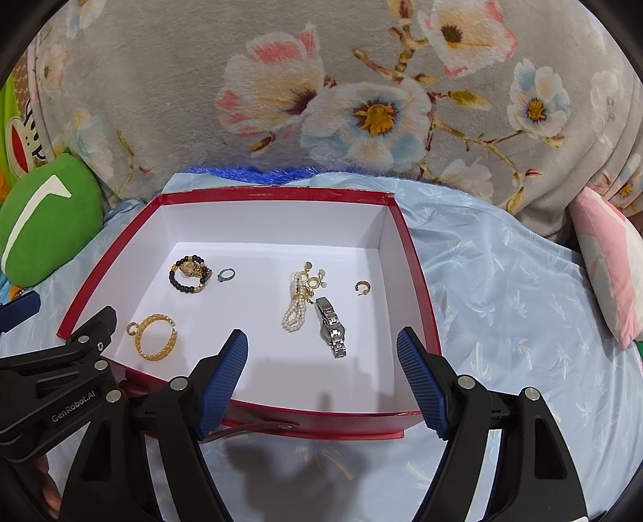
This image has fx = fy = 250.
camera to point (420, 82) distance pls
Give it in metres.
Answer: It's roughly 0.274 metres from the lens.
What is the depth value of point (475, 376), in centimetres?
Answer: Approximately 20.4 centimetres.
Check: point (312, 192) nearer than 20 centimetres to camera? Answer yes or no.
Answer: no
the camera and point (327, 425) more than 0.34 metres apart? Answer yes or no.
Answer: no
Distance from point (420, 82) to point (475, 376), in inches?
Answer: Roughly 15.6 inches in a straight line.
